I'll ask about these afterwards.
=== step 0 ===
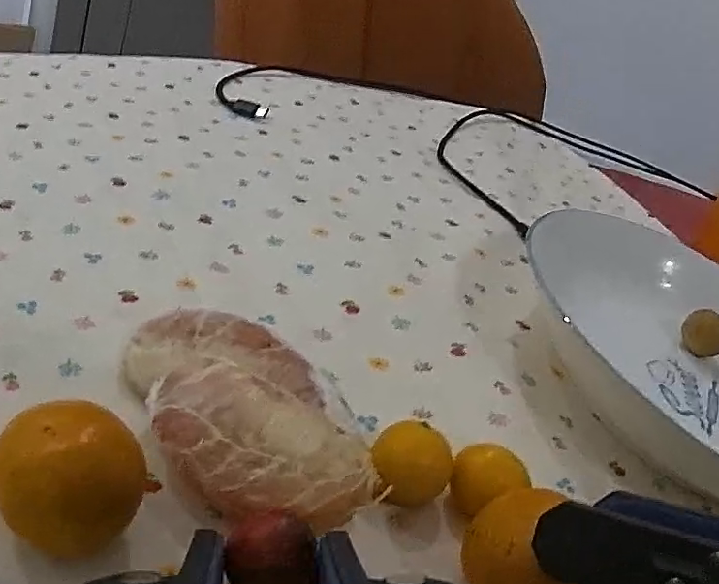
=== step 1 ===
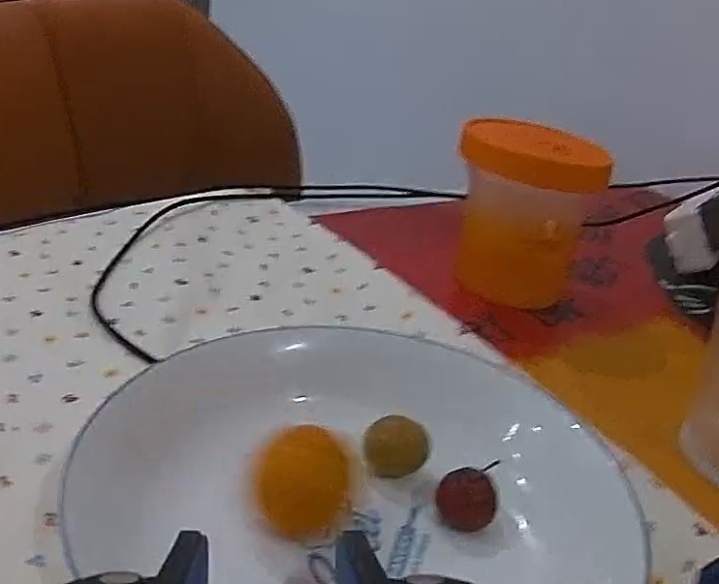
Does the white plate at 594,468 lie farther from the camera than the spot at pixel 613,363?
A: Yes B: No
B: No
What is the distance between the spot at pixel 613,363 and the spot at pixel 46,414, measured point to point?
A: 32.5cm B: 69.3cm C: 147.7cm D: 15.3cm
A: 32.5cm
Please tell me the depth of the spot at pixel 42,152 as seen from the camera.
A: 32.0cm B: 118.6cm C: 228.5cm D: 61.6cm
D: 61.6cm
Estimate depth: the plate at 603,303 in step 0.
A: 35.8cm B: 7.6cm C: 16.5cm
A: 35.8cm
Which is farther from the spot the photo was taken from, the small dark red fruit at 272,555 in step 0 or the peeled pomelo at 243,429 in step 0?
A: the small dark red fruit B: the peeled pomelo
B: the peeled pomelo
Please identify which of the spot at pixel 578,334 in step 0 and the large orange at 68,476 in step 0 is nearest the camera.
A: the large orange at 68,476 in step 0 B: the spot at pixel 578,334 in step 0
A: the large orange at 68,476 in step 0
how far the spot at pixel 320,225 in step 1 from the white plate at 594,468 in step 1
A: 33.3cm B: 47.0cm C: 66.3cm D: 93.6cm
A: 33.3cm
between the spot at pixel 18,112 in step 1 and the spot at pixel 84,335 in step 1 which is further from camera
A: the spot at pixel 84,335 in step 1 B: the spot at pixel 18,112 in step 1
B: the spot at pixel 18,112 in step 1
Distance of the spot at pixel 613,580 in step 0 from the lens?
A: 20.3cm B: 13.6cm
B: 13.6cm
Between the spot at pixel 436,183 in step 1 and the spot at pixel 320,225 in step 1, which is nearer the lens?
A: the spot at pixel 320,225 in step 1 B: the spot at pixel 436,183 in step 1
A: the spot at pixel 320,225 in step 1
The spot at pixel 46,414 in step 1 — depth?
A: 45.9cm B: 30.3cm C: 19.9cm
B: 30.3cm
